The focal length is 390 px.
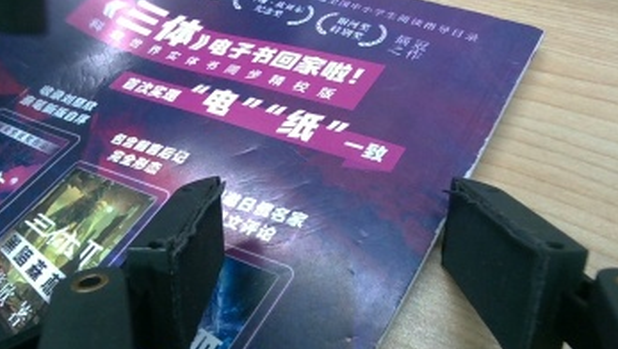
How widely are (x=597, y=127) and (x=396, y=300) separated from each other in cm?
8.8

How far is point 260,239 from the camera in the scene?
0.107 meters

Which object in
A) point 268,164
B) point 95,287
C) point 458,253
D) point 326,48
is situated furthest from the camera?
point 326,48

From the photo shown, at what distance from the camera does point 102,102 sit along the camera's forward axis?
5.72 inches

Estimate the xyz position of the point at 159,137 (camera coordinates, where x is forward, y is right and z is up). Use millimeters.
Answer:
(132, -52, 13)

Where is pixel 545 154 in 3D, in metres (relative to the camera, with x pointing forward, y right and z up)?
(0.120, 0.073, 0.006)

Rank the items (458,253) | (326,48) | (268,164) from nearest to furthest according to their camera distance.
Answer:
(458,253)
(268,164)
(326,48)

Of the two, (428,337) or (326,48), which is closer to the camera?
(428,337)

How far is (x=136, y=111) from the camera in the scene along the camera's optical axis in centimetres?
14.1

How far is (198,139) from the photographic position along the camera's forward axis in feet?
0.425

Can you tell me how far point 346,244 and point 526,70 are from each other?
0.284 ft

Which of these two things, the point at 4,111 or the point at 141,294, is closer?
the point at 141,294

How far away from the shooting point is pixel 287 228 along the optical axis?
0.108 metres

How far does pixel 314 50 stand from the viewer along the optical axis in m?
0.146

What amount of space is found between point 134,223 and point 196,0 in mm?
109

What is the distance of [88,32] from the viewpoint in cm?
16.8

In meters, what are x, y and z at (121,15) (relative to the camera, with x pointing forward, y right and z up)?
(0.172, -0.084, 0.072)

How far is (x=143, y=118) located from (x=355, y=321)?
0.101m

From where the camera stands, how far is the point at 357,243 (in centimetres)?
10.4

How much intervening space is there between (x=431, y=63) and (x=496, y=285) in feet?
0.293

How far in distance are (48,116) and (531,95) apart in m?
0.175

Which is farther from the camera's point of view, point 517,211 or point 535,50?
point 535,50

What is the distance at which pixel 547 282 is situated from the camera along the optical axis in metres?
0.057
